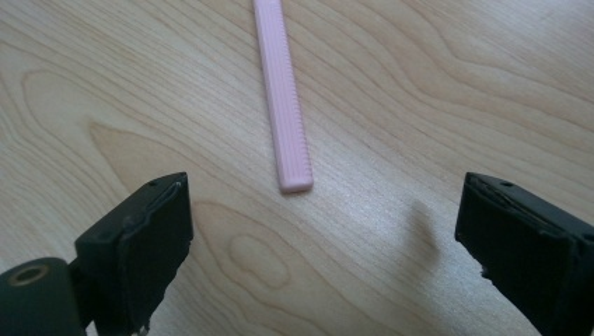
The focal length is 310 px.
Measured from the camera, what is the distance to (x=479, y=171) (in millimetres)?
118

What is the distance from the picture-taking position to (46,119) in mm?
127

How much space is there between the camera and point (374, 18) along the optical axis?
0.141 m

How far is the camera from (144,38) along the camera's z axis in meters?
0.139

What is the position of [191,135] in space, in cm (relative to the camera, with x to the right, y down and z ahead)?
(-4.3, -1.4, 12.4)

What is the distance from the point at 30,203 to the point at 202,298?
7.7 centimetres

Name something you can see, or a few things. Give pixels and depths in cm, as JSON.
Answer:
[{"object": "pink plastic toothbrush", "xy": [283, 98], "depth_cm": 12.6}]

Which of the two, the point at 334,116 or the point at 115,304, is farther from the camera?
the point at 334,116

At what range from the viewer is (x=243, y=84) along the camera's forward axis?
0.131 m

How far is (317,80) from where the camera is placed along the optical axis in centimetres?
13.1

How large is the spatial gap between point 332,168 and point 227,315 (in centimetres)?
6.5

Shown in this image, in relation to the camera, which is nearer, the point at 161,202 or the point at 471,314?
the point at 161,202

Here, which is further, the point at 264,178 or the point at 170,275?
the point at 264,178

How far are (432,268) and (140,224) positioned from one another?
0.312ft

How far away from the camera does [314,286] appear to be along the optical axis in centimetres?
10.6

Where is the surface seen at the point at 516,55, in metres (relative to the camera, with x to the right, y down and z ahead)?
(0.098, -0.051, 0.134)

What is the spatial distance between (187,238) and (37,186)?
0.243 feet

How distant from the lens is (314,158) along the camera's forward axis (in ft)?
0.395
